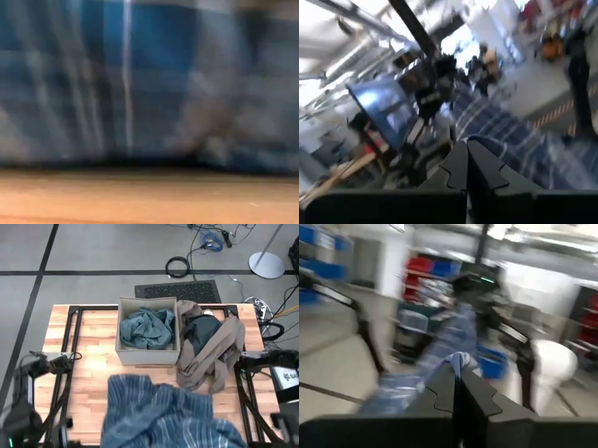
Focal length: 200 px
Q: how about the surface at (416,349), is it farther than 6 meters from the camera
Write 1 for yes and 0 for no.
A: 0
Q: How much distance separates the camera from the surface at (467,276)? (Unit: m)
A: Measured from the camera, the surface at (467,276) is 0.50 meters away.
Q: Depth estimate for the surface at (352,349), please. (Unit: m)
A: The depth of the surface at (352,349) is 3.02 meters.
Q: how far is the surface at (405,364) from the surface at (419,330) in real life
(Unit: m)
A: distance from the surface at (419,330) to the surface at (405,364) is roughly 0.56 meters
